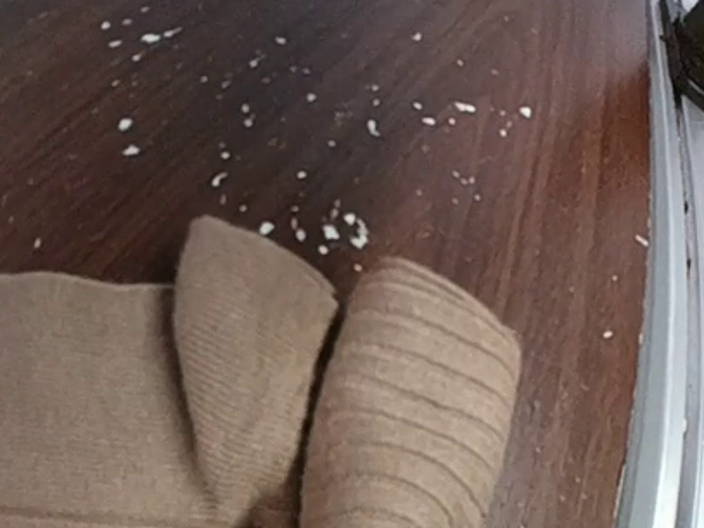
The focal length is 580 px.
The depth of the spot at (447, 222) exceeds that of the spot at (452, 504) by 8 cm.
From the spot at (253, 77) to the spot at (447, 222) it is 7 cm.
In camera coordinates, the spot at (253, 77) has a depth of 17 cm.
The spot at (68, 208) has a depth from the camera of 12 cm.
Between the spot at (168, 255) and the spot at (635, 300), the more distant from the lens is the spot at (635, 300).
